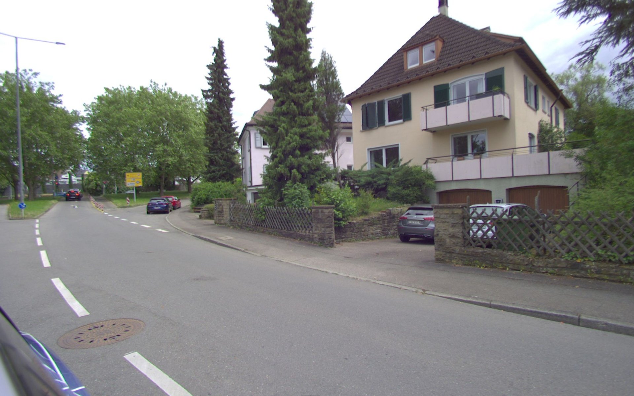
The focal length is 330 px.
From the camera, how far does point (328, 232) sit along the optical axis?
10.1 m

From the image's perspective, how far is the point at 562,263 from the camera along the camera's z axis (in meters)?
5.64

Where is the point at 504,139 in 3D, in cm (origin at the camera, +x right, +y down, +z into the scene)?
(919, -267, 1572)

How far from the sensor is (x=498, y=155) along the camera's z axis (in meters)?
14.5

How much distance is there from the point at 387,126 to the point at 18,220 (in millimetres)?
25818

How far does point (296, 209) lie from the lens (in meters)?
11.3

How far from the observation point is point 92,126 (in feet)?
200

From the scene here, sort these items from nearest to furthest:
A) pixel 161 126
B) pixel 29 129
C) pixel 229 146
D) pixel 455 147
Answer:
pixel 455 147 → pixel 229 146 → pixel 29 129 → pixel 161 126

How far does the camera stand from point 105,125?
55.4 metres

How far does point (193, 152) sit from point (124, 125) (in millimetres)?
11337

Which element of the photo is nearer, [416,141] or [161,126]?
[416,141]

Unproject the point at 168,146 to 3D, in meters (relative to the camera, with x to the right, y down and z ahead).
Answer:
(-23.14, -7.89, 53.17)

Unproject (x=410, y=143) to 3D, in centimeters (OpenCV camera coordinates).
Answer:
(573, -302, 1910)

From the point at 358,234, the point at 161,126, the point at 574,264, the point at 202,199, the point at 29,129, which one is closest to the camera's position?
the point at 574,264

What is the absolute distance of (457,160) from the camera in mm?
17273

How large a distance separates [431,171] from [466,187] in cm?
179

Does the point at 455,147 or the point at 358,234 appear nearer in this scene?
the point at 358,234

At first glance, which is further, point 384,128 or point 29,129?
point 29,129

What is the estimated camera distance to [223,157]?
3283cm

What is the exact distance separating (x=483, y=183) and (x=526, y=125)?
4738mm

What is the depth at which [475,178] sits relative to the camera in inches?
601

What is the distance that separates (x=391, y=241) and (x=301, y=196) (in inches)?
150

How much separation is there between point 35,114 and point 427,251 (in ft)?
184
